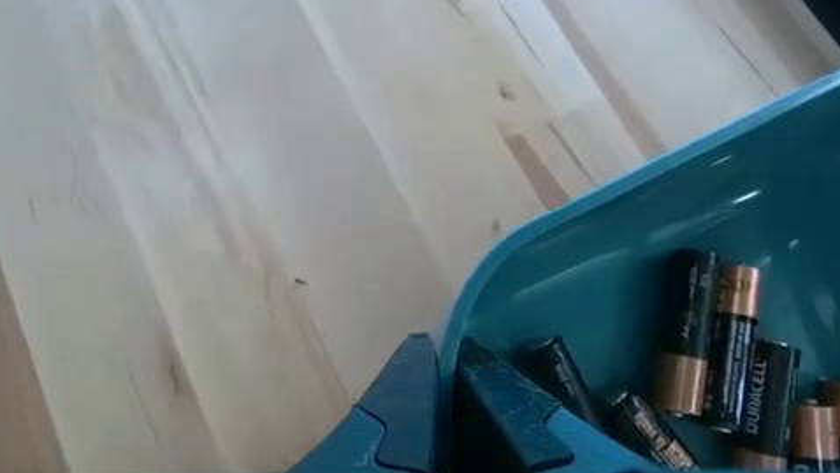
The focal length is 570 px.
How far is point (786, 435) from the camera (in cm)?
16.3
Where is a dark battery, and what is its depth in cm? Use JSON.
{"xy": [737, 310], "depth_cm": 16.7}
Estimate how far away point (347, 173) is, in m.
0.20
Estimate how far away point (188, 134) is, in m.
0.21
